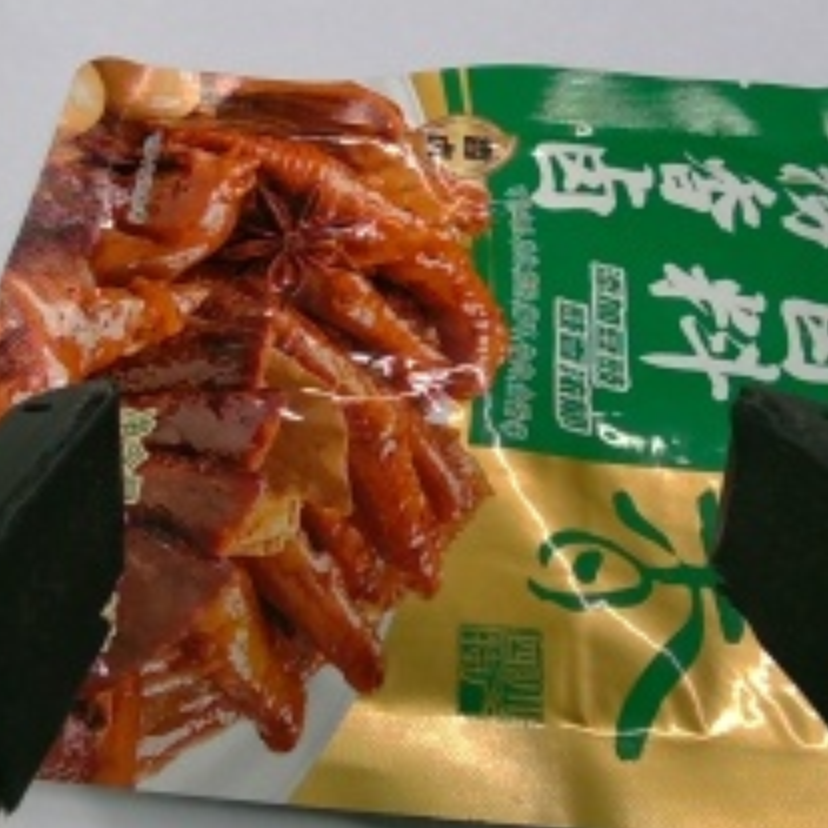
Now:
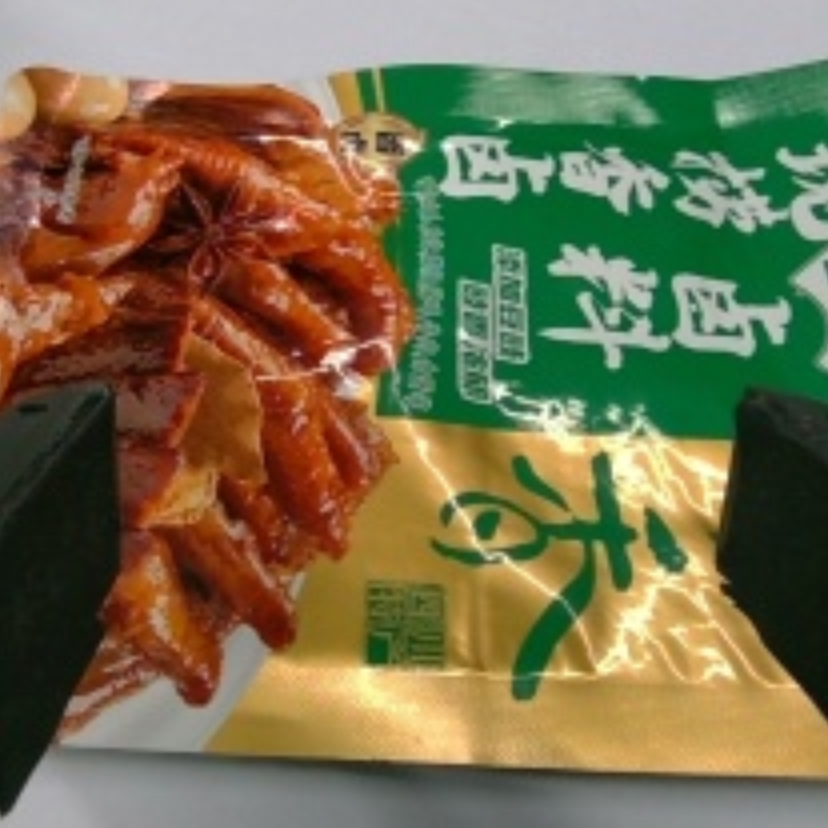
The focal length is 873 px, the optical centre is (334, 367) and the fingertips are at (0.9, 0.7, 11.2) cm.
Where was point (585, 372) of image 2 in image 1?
[690, 403]
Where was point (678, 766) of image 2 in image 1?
out of view
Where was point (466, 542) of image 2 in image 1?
[564, 584]
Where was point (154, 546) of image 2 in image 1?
[233, 576]
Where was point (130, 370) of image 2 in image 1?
[206, 385]
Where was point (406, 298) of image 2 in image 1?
[499, 316]
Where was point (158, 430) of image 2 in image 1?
[237, 451]
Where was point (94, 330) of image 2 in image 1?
[168, 340]
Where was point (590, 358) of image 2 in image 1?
[695, 387]
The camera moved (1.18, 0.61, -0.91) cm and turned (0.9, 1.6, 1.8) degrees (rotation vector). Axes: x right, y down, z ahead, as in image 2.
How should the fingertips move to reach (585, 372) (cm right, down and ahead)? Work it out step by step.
Match in image 1: (690, 403)
Lens distortion: small
With the camera's turn undone = (690, 403) rotated by (-0.9, -1.6, -1.8) degrees = (663, 406)
Disparity in x = 663 - 585 = 78 px
Pixels from centre = 663 - 334 = 329 px
Depth = (focal length * move right - pixels from centre * move ahead) / disparity = (873 * 1.18 - 329 * (-0.91)) / 78 = (1030.14 - (-299.39)) / 78 = 1329.53 / 78 = 17.0 cm
Right of the camera = (x - centre x) * depth / focal length = (585 - 334) * 17.0 / 873 = 4.9 cm
Down from the camera = (y - centre y) * depth / focal length = (372 - 367) * 17.0 / 873 = 0.1 cm
From the fingertips = (right, down, depth) - fingertips = (4.9, 0.1, 17.0) - (0.9, 0.7, 11.2) = (4.0, -0.6, 5.8) cm
Would the fingertips close on that exact spot? no
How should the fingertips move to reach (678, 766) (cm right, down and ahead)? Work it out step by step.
Match in image 1: out of view, so can't triangulate
Depth: about 13.2 cm
Right of the camera = (x - centre x) * depth / focal length = (678 - 334) * 13.2 / 873 = 5.2 cm
Down from the camera = (y - centre y) * depth / focal length = (766 - 367) * 13.2 / 873 = 6.0 cm
From the fingertips = (right, down, depth) - fingertips = (5.2, 6.0, 13.2) - (0.9, 0.7, 11.2) = (4.3, 5.3, 2.0) cm
Would the fingertips close on that exact spot? no
